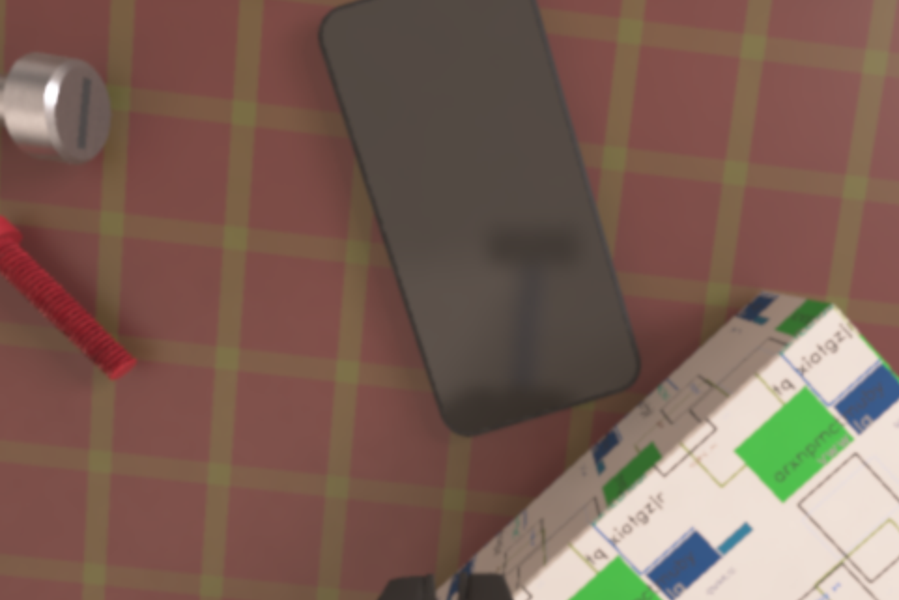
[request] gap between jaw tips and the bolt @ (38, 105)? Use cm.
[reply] ~17.6 cm
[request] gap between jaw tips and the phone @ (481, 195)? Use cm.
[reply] ~12.7 cm
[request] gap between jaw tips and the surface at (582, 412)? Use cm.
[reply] ~11.0 cm
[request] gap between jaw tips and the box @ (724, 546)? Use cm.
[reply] ~8.2 cm
